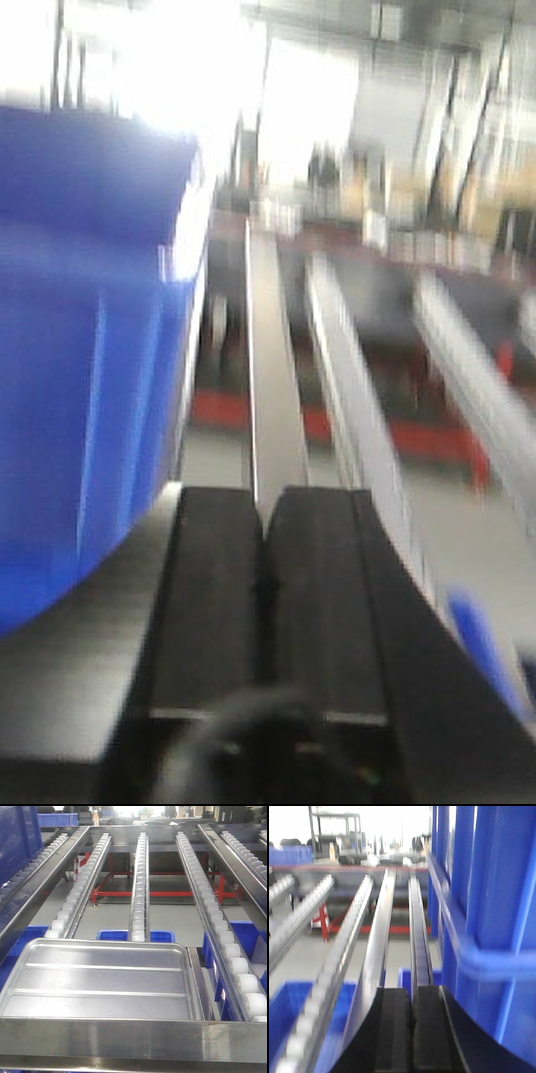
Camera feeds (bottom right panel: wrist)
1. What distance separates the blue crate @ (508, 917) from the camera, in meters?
About 0.222 m.
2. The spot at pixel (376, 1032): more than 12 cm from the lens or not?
No.
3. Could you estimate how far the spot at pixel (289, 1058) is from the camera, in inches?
About 12.9 in.
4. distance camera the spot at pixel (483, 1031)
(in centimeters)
About 8.3 cm.
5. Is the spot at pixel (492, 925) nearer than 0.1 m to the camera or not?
No.
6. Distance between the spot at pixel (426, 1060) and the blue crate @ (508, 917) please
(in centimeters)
About 17.5 cm.
